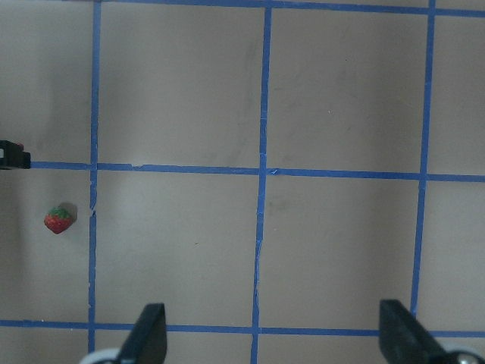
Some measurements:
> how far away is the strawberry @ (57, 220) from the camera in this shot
I'd say 48.0 centimetres.
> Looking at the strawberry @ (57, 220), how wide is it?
Something like 3.2 centimetres.
